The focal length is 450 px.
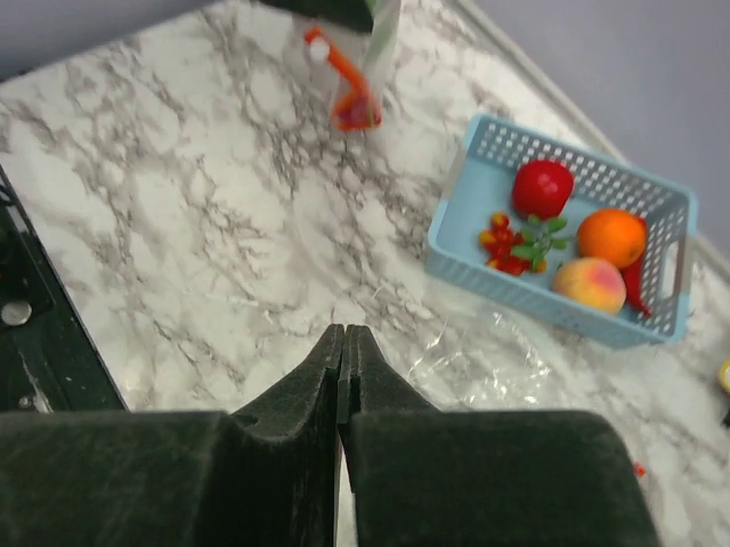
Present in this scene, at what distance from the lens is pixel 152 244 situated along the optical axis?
545mm

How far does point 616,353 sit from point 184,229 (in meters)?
0.56

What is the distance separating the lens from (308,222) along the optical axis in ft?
1.89

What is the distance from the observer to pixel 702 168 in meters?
0.59

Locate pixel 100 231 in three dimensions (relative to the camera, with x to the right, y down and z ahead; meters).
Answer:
(-0.326, -0.054, 0.545)

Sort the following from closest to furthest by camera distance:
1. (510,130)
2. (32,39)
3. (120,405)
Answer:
1. (120,405)
2. (510,130)
3. (32,39)

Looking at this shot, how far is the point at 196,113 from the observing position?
2.039 feet

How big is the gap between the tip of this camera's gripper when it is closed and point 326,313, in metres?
0.39

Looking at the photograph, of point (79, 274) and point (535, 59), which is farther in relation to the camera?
point (535, 59)

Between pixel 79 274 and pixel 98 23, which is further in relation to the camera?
pixel 98 23

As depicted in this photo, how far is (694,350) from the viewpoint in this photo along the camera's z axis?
1.844 ft

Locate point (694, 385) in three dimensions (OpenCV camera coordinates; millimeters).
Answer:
(401, 135, 545)

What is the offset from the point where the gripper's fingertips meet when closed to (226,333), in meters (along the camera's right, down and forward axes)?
(-0.155, 0.048, 0.365)

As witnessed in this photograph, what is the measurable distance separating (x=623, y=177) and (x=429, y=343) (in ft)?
1.07

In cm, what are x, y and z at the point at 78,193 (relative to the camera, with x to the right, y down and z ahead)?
(-36.5, -10.4, 56.1)

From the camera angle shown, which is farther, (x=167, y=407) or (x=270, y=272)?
(x=270, y=272)

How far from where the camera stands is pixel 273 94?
2.119ft

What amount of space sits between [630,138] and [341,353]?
0.70m

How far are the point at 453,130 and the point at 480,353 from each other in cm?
32.7

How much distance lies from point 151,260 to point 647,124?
684 mm

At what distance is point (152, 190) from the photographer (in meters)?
0.57

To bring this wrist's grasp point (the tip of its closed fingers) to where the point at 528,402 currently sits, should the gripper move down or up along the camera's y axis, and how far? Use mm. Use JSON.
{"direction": "down", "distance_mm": 129}

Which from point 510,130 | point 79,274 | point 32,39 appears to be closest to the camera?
point 79,274

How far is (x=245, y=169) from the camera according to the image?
1.956 feet

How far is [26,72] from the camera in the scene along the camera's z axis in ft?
2.10

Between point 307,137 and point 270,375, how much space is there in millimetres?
329

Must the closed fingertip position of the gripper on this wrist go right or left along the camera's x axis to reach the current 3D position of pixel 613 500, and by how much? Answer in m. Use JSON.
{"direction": "right", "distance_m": 0.024}
